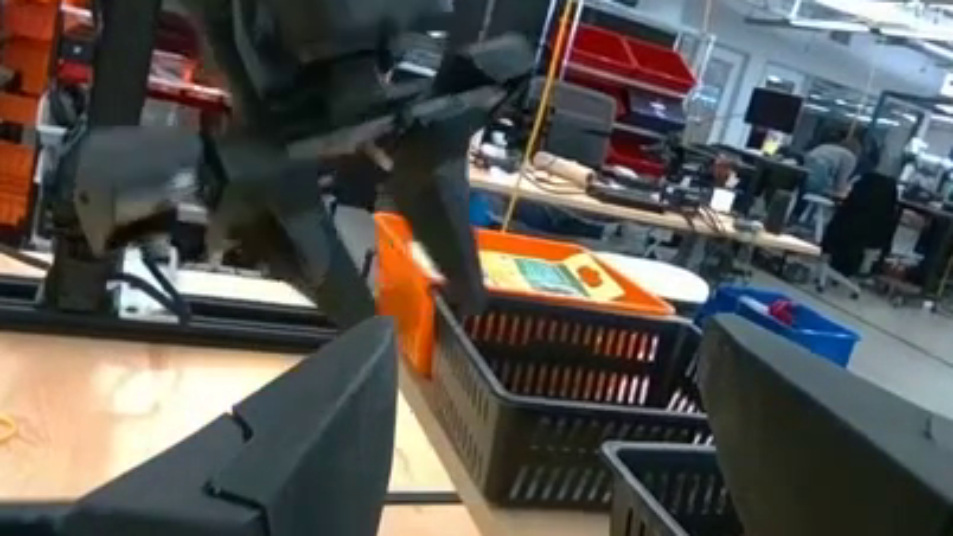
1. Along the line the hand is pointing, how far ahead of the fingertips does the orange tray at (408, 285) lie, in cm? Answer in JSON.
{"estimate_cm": 27.0}
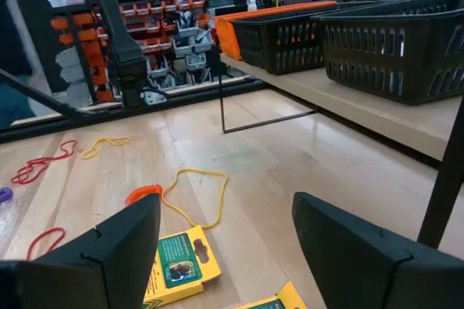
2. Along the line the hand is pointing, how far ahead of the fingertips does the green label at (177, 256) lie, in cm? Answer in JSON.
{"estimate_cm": 13.1}
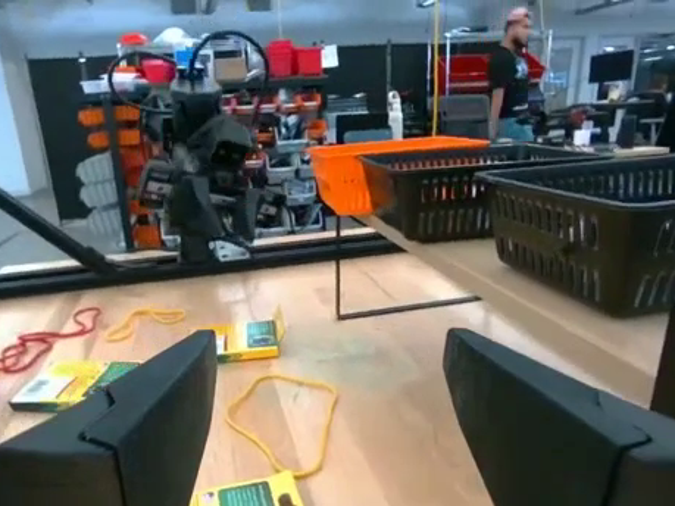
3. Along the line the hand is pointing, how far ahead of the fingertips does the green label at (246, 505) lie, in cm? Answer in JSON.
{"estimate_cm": 13.9}
